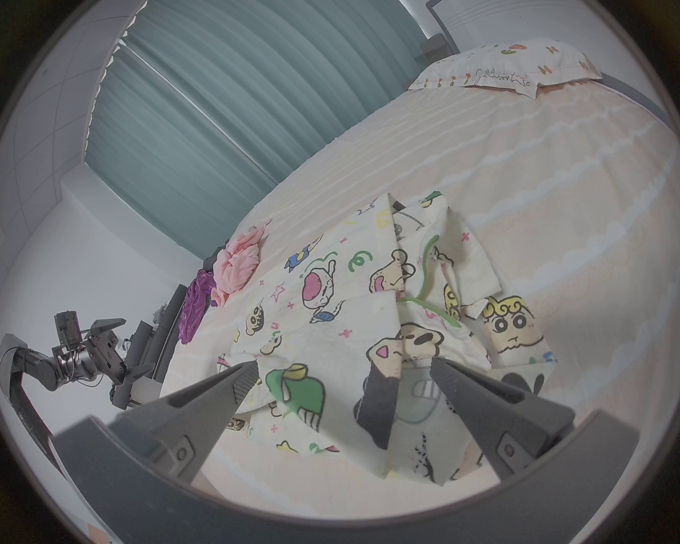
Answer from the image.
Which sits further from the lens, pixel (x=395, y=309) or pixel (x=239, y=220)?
pixel (x=239, y=220)
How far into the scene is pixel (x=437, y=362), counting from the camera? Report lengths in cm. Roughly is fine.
8
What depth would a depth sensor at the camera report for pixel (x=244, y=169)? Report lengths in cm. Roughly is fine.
137
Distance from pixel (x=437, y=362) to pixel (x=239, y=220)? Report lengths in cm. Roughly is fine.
213
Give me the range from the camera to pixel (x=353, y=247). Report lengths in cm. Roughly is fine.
16
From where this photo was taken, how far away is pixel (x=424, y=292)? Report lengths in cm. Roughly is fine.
11
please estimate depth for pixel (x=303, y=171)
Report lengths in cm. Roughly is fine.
89
